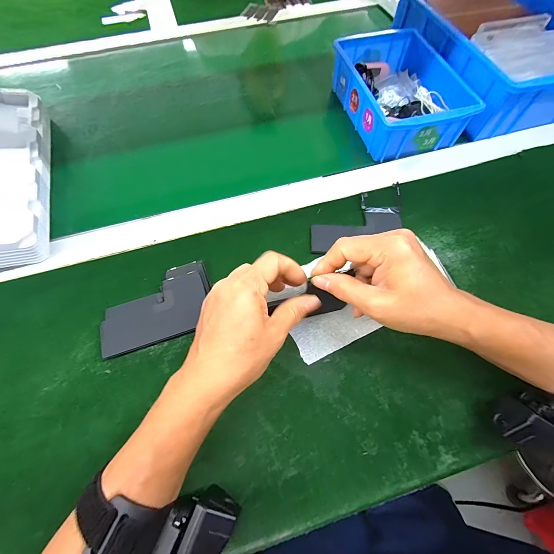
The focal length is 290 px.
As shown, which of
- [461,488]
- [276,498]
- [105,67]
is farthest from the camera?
[461,488]

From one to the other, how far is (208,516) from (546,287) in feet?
1.293

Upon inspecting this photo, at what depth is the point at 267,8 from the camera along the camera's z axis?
58.5 cm

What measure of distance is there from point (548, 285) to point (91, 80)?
0.721 metres

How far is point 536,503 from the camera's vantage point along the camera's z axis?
31.82 inches

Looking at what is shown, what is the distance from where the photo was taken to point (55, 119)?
0.455 metres

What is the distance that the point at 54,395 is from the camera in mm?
271

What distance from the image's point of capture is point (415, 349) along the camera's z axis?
0.284m

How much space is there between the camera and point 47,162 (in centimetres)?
39.4

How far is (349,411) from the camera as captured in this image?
0.860 ft

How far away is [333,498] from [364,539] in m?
0.137

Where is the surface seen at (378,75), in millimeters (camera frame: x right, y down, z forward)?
(162, -322, 465)

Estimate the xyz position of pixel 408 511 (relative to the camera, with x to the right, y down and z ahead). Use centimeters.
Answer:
(15.1, 26.8, 33.3)

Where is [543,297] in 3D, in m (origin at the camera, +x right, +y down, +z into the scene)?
(0.288, 0.022, 0.315)

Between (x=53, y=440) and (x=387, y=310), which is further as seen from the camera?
(x=53, y=440)

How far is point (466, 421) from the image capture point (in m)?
0.259

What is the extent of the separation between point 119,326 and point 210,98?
388 mm

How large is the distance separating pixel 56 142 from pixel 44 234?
189 millimetres

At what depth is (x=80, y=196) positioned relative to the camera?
40.4 centimetres

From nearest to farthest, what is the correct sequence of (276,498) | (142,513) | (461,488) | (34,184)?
(142,513) < (276,498) < (34,184) < (461,488)

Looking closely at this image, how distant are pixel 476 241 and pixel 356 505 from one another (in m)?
0.303

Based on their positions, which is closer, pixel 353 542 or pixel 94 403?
pixel 94 403

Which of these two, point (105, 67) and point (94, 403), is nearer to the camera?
point (94, 403)
